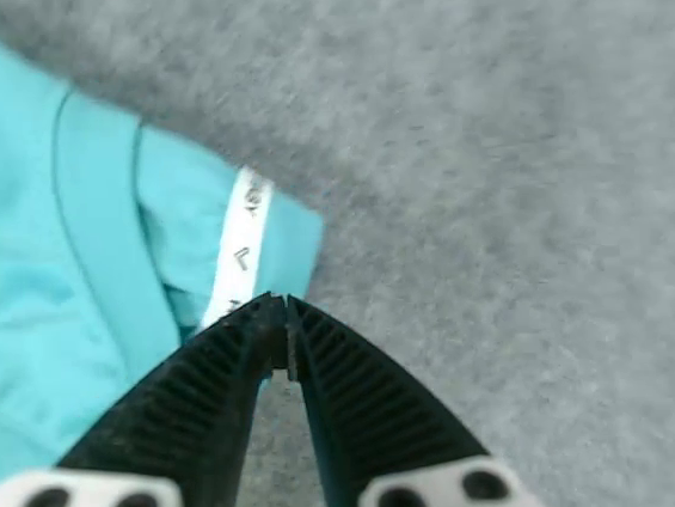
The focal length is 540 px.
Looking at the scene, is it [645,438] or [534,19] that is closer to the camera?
[534,19]

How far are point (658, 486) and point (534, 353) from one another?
139 mm

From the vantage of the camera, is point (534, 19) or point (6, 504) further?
point (534, 19)

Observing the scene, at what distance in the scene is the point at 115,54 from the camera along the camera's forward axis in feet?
0.58

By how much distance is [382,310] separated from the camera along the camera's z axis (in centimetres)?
23.7

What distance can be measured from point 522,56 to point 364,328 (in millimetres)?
136

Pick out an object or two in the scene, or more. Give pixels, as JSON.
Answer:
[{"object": "white neck label", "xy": [241, 246]}, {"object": "teal shirt", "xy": [29, 270]}]

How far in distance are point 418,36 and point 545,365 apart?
0.17 meters

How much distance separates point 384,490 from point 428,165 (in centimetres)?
17.3

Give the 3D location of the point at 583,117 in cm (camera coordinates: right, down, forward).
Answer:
(11.4, -6.3, 25.4)

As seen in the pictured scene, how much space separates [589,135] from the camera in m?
0.26

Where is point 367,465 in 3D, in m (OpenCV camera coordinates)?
(0.004, 0.032, 0.084)

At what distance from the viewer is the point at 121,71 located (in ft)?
0.59

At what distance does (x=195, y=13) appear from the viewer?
7.24 inches

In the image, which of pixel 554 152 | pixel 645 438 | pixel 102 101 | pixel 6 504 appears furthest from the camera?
pixel 645 438

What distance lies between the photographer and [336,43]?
0.20 m

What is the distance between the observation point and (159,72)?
0.18 metres

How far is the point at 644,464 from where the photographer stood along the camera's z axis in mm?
321
